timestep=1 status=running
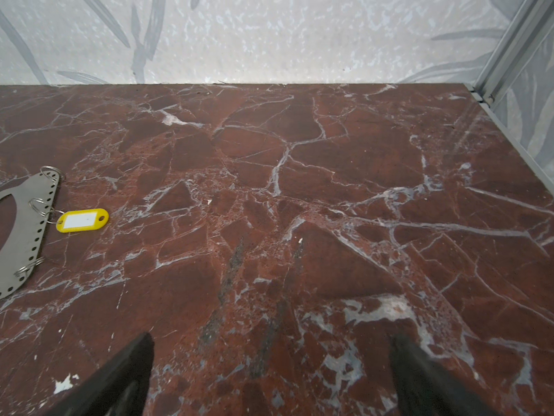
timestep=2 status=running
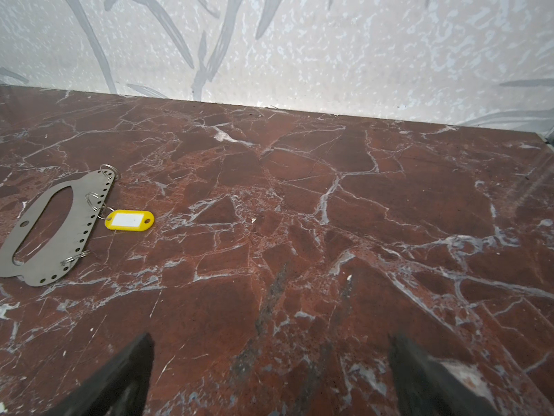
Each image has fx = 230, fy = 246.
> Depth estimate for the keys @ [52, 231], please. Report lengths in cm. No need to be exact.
about 23 centimeters
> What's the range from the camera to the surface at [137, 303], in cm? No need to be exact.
about 18 centimeters
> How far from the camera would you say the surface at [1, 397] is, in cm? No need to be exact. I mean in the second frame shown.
about 14 centimeters
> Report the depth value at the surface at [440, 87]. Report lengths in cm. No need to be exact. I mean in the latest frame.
about 37 centimeters
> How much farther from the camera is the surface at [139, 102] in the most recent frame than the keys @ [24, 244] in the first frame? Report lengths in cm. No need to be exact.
22 centimeters
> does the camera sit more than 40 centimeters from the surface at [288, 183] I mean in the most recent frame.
no
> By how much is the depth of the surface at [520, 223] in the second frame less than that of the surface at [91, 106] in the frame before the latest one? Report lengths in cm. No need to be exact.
12 centimeters
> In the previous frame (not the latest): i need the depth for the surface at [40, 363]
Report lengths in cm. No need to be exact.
about 16 centimeters
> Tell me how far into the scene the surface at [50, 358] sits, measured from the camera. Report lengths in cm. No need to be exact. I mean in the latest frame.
about 15 centimeters
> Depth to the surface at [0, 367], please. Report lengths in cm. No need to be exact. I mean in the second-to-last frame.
about 16 centimeters
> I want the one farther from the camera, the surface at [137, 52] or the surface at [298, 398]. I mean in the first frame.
the surface at [137, 52]
